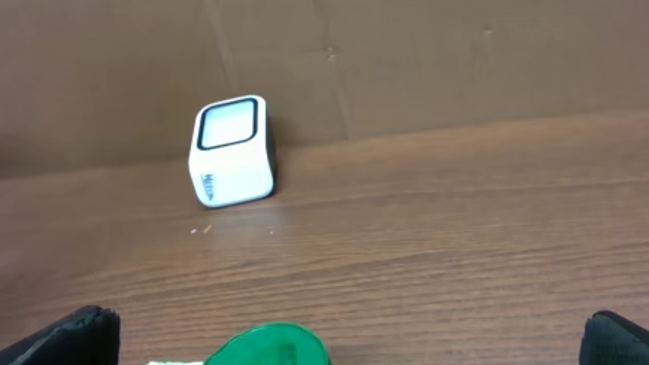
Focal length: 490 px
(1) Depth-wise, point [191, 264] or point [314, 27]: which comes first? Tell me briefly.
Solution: Between point [191, 264] and point [314, 27], the one more in the foreground is point [191, 264].
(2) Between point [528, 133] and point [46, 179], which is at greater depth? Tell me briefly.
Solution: Of point [528, 133] and point [46, 179], the more distant from the viewpoint is point [46, 179].
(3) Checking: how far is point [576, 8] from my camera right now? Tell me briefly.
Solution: Point [576, 8] lies at roughly 503 mm from the camera.
